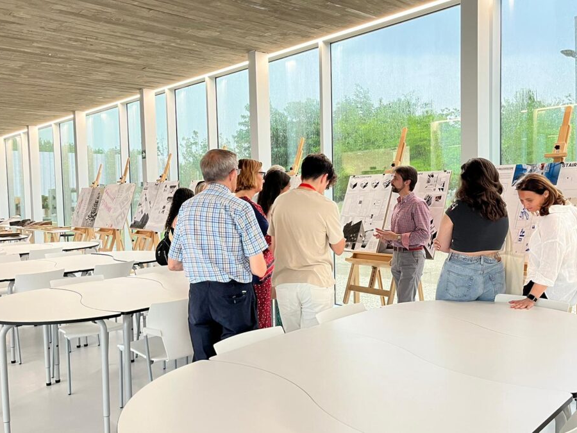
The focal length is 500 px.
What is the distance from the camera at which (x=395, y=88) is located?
6.31 metres

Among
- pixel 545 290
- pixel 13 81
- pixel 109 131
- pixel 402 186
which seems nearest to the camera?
pixel 545 290

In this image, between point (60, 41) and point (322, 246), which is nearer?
point (322, 246)

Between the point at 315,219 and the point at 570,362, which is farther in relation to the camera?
the point at 315,219

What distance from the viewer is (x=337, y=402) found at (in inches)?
70.9

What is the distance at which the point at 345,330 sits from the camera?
8.93 ft

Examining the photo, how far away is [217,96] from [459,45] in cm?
458

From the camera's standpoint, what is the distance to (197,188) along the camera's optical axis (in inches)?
169

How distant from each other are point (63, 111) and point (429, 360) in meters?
11.8

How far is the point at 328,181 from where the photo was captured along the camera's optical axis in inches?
139

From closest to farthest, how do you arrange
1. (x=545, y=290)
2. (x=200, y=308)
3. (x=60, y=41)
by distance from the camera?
(x=200, y=308) → (x=545, y=290) → (x=60, y=41)

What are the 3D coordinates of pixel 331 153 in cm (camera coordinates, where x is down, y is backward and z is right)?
(-89, -715, 61)

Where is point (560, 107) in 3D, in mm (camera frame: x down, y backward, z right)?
(-1068, -4933, 2660)

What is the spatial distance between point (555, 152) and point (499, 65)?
4.92 ft

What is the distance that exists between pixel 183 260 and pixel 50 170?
44.5 ft

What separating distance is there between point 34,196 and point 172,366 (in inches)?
493

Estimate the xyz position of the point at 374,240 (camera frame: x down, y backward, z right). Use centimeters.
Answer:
(24, -515, 88)

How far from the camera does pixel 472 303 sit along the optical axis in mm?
3273

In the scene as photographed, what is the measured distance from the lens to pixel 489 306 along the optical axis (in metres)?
3.20

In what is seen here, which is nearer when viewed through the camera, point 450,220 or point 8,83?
point 450,220

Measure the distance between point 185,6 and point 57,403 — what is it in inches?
155

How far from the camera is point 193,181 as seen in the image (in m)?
8.35

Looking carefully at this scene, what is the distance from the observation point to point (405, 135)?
5.47 meters
